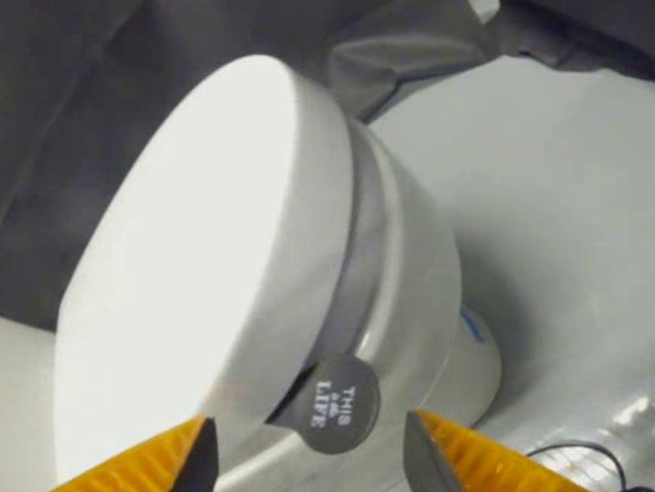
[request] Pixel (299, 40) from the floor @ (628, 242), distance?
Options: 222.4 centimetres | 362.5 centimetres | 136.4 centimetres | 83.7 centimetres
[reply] 83.7 centimetres
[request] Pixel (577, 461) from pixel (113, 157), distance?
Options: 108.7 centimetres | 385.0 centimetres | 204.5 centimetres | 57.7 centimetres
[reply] 108.7 centimetres
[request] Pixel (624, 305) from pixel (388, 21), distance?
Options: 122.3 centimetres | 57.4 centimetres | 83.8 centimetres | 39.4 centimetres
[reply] 83.8 centimetres
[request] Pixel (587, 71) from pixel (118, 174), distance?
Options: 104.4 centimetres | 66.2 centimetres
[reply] 104.4 centimetres
